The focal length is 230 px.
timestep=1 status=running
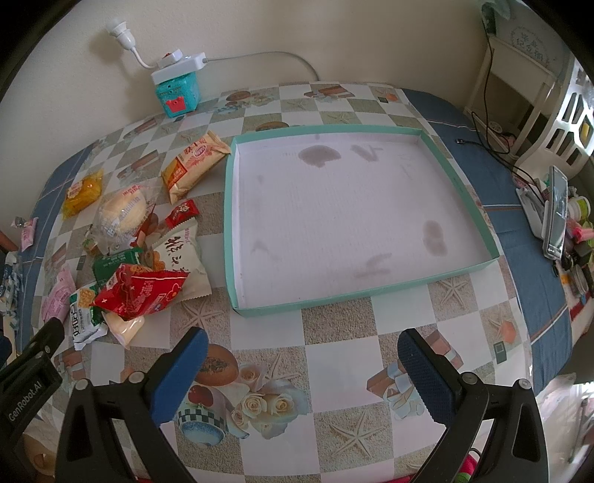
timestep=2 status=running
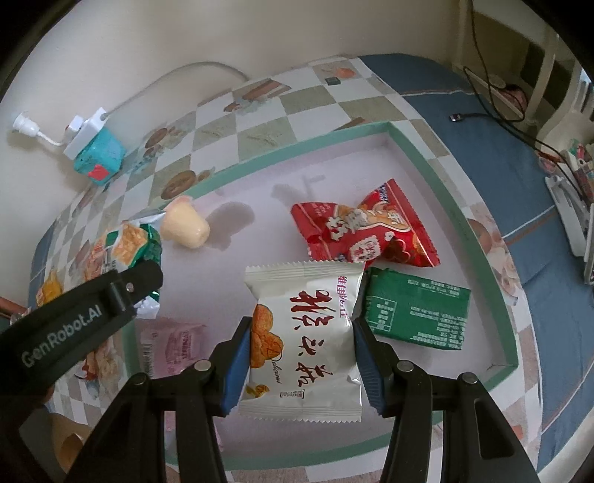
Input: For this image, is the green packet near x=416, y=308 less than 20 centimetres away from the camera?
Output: Yep
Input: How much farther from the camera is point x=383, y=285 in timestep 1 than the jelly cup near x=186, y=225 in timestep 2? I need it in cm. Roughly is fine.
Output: 4
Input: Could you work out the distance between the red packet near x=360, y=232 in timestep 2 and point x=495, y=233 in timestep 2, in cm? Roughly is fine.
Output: 14
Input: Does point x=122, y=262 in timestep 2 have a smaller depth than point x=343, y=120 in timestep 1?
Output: Yep
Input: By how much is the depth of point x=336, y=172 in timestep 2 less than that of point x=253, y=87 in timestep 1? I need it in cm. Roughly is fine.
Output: 20
